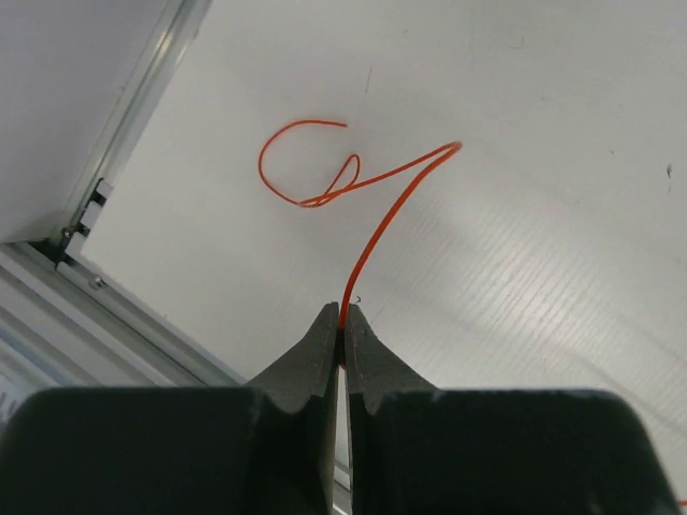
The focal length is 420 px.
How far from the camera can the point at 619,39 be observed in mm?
235

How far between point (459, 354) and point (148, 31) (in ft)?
1.019

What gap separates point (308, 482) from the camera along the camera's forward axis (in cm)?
6.0

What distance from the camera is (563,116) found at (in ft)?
0.808

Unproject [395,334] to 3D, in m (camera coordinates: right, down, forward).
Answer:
(0.033, 0.047, 0.283)

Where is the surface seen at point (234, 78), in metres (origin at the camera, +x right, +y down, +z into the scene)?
(-0.074, -0.123, 0.278)

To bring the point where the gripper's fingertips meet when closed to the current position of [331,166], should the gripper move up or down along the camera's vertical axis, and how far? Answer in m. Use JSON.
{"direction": "up", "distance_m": 0.081}

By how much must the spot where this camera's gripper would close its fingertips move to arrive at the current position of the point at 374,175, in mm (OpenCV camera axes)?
(20, -74, 121)

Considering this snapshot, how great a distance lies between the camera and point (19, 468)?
3.0 centimetres

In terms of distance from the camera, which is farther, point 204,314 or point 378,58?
point 204,314

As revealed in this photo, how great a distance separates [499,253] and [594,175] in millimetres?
71

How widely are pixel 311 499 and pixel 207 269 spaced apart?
25.5 centimetres

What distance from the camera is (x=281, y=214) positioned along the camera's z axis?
0.285 m

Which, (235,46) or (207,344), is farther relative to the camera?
(207,344)

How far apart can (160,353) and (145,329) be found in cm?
2.1

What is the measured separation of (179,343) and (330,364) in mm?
256

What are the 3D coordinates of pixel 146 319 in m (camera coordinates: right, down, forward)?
(-0.151, 0.042, 0.318)

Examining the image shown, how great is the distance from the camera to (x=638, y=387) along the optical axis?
0.856ft

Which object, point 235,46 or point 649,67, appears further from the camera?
point 235,46

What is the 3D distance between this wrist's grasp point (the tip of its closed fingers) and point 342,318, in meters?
0.023

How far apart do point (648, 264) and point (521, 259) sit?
0.073m

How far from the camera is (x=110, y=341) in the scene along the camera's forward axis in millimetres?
321

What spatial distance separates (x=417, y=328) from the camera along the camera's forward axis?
280 millimetres

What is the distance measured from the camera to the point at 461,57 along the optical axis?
25.1 centimetres

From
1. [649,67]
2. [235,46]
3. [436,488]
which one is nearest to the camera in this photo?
[436,488]

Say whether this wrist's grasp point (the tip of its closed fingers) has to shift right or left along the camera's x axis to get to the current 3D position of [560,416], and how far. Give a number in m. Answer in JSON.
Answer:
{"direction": "right", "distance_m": 0.018}

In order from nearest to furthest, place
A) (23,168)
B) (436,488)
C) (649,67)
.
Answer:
(436,488) → (649,67) → (23,168)
